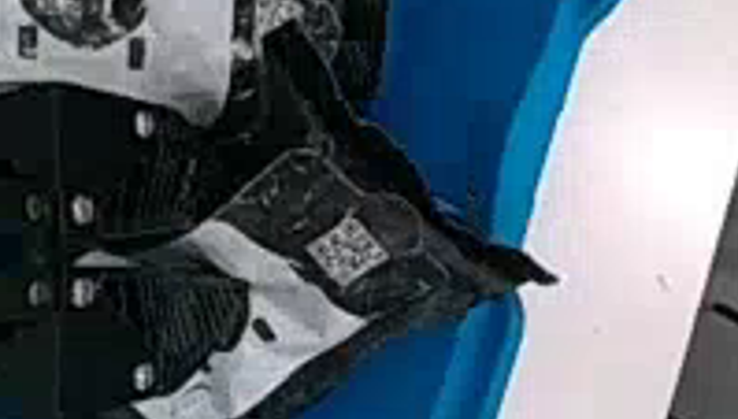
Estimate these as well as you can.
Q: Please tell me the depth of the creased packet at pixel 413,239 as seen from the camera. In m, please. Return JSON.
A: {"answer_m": 0.182}
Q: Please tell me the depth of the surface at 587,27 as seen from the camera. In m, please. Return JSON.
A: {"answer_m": 0.220}
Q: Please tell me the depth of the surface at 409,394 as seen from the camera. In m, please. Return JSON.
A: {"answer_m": 0.220}
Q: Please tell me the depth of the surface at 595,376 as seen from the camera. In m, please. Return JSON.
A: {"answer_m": 0.341}
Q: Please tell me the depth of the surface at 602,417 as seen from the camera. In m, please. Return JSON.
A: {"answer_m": 0.347}
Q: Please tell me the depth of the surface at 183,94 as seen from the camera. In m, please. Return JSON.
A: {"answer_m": 0.203}
